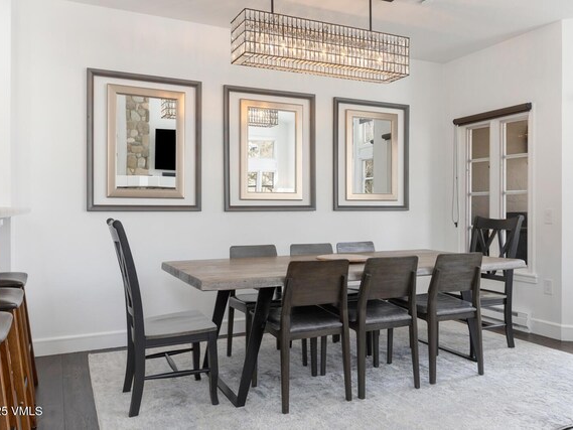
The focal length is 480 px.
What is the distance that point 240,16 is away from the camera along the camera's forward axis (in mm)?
3268

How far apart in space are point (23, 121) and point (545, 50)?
435cm

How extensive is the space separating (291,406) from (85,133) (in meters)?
2.58

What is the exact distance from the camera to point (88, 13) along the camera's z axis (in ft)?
12.3

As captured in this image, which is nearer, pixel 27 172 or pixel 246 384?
pixel 246 384

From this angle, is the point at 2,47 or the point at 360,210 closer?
the point at 2,47

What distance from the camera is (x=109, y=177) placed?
379 cm

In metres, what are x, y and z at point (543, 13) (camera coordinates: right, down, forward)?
(2.13, -1.67, 3.90)

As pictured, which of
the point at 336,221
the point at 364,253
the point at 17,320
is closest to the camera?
the point at 17,320

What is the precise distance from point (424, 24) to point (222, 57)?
5.93ft

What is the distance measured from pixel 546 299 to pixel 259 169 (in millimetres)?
2800

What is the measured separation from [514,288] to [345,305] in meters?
2.58

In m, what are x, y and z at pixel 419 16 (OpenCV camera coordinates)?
(1.12, -1.67, 3.99)

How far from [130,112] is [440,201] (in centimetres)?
337

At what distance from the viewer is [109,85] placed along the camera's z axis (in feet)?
12.4

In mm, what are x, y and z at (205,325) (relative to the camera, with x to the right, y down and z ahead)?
(-431, 593, 2551)

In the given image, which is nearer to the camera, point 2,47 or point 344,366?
point 344,366

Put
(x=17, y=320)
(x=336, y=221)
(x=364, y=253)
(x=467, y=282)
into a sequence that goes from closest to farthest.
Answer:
(x=17, y=320)
(x=467, y=282)
(x=364, y=253)
(x=336, y=221)

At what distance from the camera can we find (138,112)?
3898 millimetres

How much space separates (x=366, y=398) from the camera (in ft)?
8.89

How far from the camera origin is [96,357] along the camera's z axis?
11.5 ft

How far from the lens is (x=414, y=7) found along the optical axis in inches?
150

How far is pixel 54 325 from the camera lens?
3.64 m
